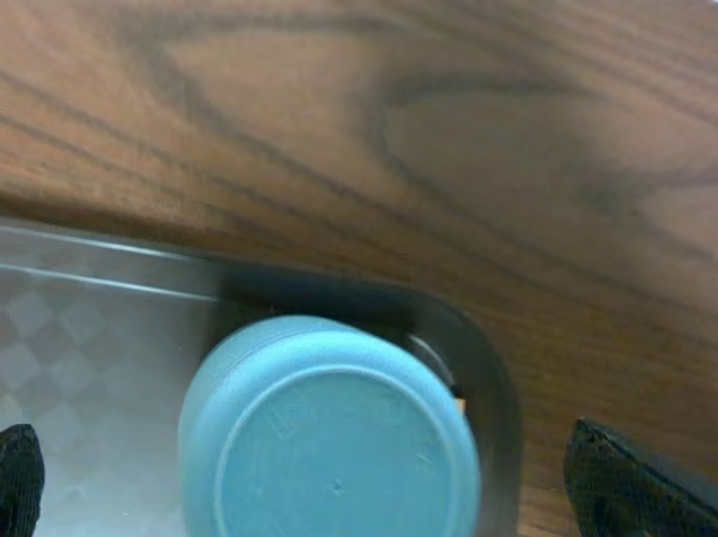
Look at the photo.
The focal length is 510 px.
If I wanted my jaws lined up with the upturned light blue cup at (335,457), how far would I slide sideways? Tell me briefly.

Best guess: 0.5 cm right.

